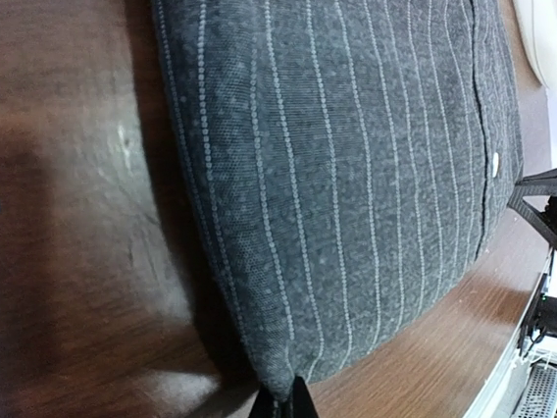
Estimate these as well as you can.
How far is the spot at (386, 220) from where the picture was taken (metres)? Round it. ~0.09 m
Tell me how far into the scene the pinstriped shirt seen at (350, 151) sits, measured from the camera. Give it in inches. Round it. ~3 in
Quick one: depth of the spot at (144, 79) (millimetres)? ~70 mm
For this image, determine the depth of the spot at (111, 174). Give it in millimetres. ~68 mm
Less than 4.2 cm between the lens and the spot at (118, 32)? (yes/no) No
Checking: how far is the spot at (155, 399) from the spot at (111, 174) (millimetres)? ~60 mm
